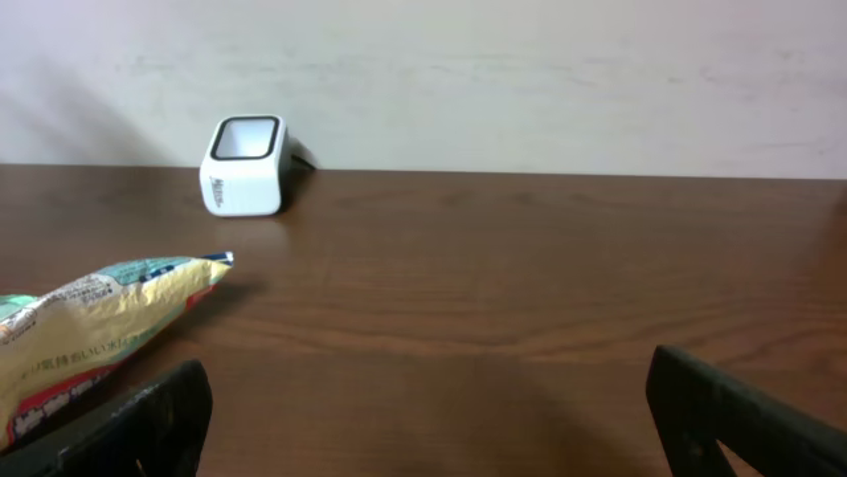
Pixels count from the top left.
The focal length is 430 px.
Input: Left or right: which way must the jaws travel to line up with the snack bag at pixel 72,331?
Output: left
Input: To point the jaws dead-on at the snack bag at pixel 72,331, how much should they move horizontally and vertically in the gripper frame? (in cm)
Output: left: 20 / down: 8
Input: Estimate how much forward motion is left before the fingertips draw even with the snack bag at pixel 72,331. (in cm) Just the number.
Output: 13
